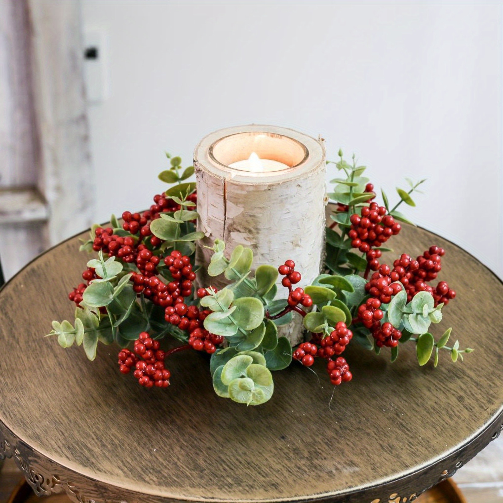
Between pixel (359,183) and the candle ring wreath, which is at greater depth? Pixel (359,183).
When you look at this photo, can you tell me which of the two, the birch log candle holder or pixel (4,307), is positioned farther away from the camera that took it? Pixel (4,307).
Quick one: depth of the red berry cluster located at (411,278)? Round it. Write numbers in words. Seventy-one centimetres.
Give the depth of the white candle relative to the camera. Round it. Write numbers in words. Seventy-one centimetres.
